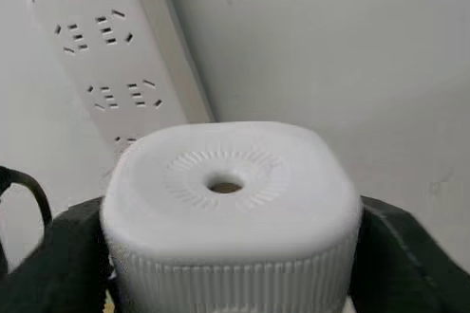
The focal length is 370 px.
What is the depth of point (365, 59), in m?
0.175
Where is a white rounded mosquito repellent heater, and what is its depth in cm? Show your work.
Pixel: (231, 219)
Opposite edges: (110, 251), (353, 251)
Size in the image = 353 - 110 = 243 px
Real size ≈ 4.8 cm
Depth = focal length × real size / size in the image = 370 × 4.8 / 243 = 7.3 cm
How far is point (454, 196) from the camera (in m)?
0.194
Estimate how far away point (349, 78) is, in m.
0.184
